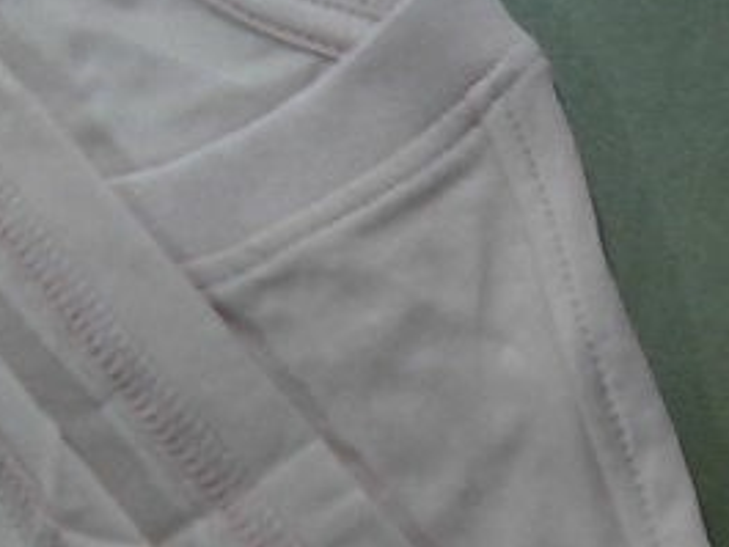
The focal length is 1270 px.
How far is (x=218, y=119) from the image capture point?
0.199 m

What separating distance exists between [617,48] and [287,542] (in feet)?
0.285

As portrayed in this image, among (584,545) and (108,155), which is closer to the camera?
(584,545)

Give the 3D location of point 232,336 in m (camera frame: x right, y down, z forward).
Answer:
(-0.019, 0.009, 0.190)

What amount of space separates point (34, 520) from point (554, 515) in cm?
7.5

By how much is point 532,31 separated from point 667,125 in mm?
25

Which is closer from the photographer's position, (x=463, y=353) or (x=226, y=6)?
(x=463, y=353)

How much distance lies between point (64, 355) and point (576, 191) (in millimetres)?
79

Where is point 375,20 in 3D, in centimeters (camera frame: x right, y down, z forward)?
(0.2, -3.8, 19.6)

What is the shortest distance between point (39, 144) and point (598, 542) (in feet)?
0.338

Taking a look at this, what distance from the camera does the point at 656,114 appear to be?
18.5 centimetres

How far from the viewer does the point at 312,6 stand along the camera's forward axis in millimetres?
199

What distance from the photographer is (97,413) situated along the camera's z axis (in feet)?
0.629

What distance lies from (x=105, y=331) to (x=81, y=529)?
0.029 m

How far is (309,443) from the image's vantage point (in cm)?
18.4

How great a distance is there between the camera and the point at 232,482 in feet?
0.609

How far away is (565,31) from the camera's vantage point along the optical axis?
19.1cm

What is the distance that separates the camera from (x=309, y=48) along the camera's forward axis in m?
0.198

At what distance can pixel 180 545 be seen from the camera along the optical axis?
0.607 feet

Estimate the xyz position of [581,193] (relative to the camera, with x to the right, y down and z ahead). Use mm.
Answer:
(31, -12, 183)
